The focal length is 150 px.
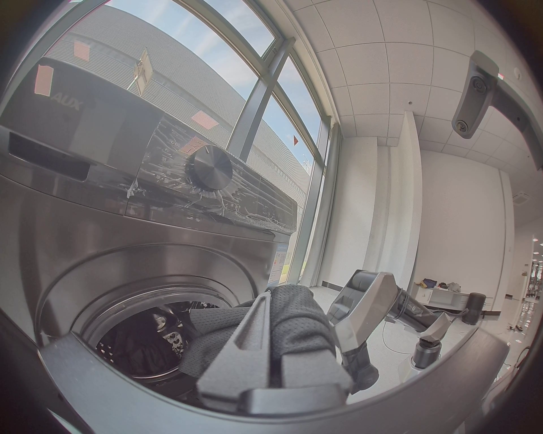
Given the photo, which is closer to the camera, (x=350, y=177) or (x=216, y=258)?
(x=216, y=258)

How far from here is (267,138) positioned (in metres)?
1.174

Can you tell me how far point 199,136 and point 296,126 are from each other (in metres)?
1.703

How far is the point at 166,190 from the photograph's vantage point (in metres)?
0.136

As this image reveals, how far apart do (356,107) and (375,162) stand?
0.989 meters

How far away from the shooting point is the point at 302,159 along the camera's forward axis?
70.38 inches

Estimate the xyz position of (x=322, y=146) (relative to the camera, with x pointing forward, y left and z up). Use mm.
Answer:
(2167, -831, 1134)

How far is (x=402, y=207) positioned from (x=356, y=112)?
1.762 metres

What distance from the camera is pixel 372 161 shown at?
2.182m

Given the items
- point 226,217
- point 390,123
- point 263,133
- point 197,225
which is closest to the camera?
point 197,225

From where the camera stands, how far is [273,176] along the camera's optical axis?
1.329m

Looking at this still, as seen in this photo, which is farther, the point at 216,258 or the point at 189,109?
the point at 189,109

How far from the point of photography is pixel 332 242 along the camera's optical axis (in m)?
2.229

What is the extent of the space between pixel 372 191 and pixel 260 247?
8.212ft

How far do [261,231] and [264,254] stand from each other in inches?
2.46

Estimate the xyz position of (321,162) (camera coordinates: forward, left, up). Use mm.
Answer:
(2120, -770, 845)

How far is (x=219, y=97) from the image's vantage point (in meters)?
0.789

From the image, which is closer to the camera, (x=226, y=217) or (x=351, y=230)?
(x=226, y=217)

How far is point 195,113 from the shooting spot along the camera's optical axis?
68.4cm

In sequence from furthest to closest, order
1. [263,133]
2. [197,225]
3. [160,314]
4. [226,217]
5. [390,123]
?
[390,123], [263,133], [160,314], [226,217], [197,225]

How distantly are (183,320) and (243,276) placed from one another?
43.3 cm

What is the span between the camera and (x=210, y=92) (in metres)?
0.728

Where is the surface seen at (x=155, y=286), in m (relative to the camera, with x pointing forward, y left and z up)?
(0.148, 0.149, -0.091)
